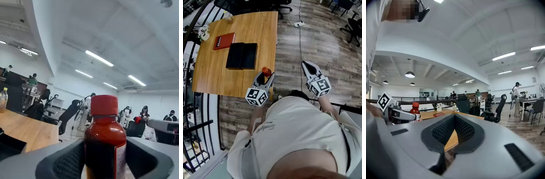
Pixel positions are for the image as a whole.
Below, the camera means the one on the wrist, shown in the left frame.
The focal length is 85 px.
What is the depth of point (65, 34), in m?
2.92
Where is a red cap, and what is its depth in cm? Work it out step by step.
Position in the image: (104, 105)
Edges: (91, 105), (117, 105)
Span in the image = 117 - 91 = 26 px
Physical span ≈ 3.1 cm
Depth = focal length × physical span / span in the image = 85 × 3.1 / 26 = 10.1 cm
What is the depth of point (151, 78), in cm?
473.6
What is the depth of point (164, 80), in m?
4.28
